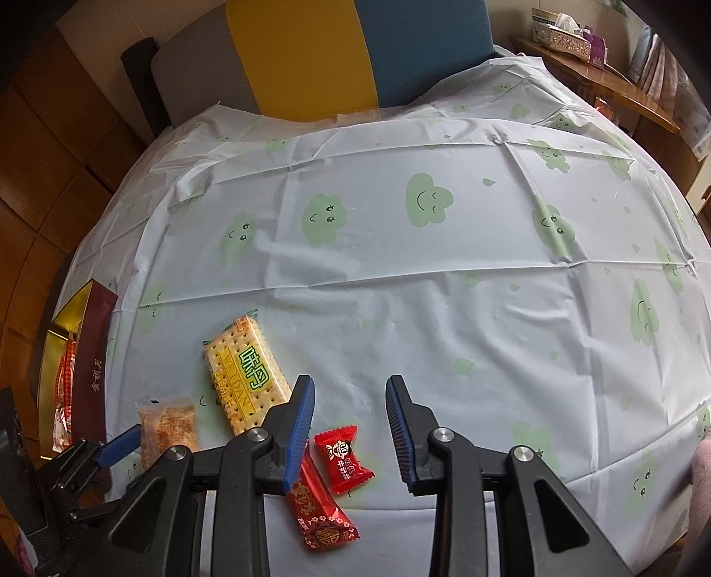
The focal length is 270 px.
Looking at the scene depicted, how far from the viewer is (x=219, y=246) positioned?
0.875 feet

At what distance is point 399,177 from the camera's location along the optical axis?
249mm

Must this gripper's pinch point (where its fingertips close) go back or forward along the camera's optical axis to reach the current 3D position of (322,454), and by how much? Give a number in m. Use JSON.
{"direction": "forward", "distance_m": 0.030}

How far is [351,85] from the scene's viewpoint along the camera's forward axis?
23.80 inches

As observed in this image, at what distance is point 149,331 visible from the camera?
0.244 meters

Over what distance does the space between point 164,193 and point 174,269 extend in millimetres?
224

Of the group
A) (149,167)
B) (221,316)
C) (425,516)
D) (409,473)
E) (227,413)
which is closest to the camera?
(409,473)

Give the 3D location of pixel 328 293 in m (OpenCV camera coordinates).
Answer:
(-0.017, -0.013, 0.215)

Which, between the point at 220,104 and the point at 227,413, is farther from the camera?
the point at 220,104

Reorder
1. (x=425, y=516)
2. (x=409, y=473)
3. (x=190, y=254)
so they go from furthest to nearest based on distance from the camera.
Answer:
(x=190, y=254) > (x=425, y=516) > (x=409, y=473)

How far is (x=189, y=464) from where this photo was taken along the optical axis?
0.197 feet

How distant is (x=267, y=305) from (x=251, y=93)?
0.832m

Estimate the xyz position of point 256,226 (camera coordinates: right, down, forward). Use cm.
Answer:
(-9.7, -8.8, 26.5)

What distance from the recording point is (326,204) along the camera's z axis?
25.5cm

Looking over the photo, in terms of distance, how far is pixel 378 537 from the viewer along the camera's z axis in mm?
132

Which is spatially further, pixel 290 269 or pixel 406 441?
pixel 290 269

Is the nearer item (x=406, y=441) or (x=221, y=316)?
(x=406, y=441)

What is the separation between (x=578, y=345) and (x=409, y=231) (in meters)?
0.169

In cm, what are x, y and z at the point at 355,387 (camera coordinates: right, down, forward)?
(0.4, 5.3, 18.0)

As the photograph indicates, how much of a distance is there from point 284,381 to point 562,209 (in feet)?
0.965

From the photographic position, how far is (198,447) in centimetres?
18.1

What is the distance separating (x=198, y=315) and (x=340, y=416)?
6.58 inches

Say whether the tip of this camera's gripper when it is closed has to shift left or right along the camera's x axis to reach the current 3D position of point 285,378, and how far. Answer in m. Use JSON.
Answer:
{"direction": "left", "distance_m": 0.048}

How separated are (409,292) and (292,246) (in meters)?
0.115

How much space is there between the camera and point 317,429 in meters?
0.173

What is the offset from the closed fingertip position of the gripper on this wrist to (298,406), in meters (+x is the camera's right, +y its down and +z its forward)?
(-0.019, -0.001, -0.035)

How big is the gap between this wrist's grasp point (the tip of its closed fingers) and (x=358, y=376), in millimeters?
55
